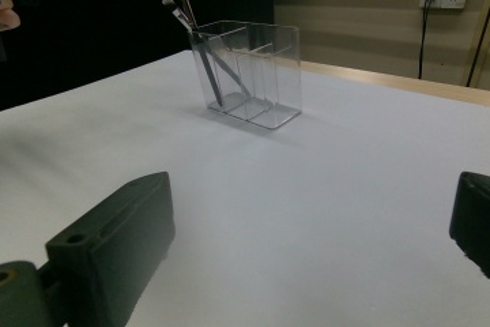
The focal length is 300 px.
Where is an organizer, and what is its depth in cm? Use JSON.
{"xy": [252, 100], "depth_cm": 33.4}
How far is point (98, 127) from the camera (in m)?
0.383
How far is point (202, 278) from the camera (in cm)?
19.3
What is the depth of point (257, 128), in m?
0.348
